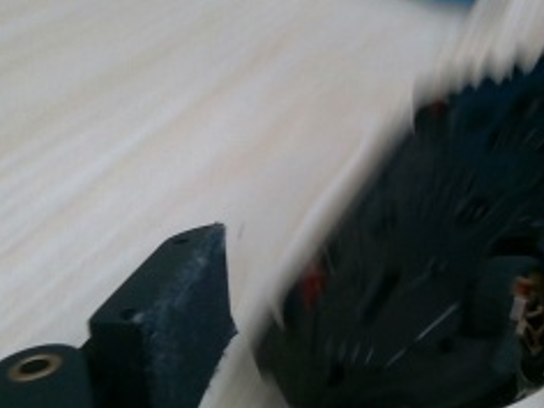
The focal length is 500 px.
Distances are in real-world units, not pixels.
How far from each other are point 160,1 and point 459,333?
0.671ft

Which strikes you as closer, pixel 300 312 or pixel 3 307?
pixel 300 312

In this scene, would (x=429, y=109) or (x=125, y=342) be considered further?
(x=429, y=109)

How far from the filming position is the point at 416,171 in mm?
109

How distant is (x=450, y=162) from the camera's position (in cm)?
10.5

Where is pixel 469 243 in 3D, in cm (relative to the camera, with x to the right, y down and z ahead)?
(3.7, 0.7, 8.9)

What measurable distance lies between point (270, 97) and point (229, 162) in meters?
0.040

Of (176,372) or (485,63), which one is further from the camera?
(485,63)

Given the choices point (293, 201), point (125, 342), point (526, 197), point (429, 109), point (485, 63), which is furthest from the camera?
point (485, 63)

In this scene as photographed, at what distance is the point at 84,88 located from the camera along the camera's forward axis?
0.634 ft

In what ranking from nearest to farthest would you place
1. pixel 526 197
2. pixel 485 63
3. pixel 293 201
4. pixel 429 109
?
pixel 526 197
pixel 429 109
pixel 293 201
pixel 485 63

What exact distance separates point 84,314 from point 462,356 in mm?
100

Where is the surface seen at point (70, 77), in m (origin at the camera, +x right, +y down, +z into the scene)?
(-0.072, -0.046, 0.196)

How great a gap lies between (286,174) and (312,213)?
0.019 metres

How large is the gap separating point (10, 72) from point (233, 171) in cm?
8.6

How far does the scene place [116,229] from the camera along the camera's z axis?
0.521 feet

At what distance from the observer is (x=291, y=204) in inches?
6.85

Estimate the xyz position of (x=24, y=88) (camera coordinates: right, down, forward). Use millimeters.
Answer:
(-84, -39, 189)

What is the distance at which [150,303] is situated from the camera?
0.072 m

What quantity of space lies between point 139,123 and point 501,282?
0.142m

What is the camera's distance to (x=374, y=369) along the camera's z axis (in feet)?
0.323

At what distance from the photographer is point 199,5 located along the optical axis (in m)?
0.237

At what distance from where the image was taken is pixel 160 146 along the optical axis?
0.596 feet
